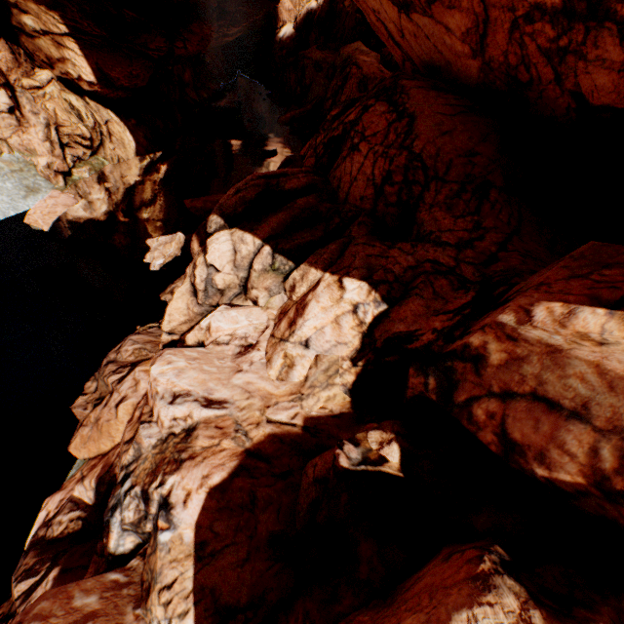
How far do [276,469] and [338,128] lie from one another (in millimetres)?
10055

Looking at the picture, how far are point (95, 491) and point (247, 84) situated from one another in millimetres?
56953

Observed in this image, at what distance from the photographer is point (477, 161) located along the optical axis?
24.7 feet

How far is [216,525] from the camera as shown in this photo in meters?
4.32

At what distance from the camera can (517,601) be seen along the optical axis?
2443 millimetres

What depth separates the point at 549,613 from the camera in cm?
240

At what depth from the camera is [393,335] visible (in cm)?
634

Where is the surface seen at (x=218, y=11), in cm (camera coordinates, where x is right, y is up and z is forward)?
(-781, 2522, 2616)

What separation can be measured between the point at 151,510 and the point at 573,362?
6.02m

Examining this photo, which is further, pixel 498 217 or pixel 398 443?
pixel 498 217

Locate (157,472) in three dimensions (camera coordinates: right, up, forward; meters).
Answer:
(-2.49, -2.58, 5.02)

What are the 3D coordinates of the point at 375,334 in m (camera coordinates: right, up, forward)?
(1.41, -0.51, 6.89)

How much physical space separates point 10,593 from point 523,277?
42.8 feet

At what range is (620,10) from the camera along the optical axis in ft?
14.8

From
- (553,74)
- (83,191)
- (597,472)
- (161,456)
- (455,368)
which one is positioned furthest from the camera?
(83,191)

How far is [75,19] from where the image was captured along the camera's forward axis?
18156 mm

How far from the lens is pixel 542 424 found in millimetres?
3285

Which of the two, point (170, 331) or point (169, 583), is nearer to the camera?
point (169, 583)

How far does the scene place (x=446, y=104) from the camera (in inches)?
332

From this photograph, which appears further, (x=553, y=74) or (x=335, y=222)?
(x=335, y=222)

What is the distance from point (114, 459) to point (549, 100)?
1349cm

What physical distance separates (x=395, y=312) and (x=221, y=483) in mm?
4581

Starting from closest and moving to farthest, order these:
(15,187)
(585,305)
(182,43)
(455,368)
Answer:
(585,305)
(455,368)
(15,187)
(182,43)
